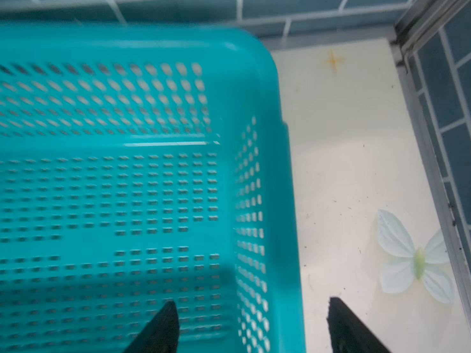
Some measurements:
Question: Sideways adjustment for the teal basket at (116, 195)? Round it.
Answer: 0.14 metres to the left or so.

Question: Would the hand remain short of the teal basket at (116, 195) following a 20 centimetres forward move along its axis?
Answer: no

